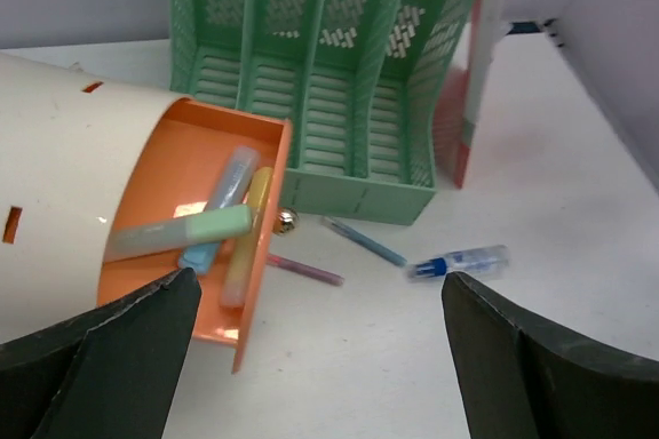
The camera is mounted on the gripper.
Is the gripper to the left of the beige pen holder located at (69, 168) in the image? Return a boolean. false
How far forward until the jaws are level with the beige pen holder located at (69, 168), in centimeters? 11.8cm
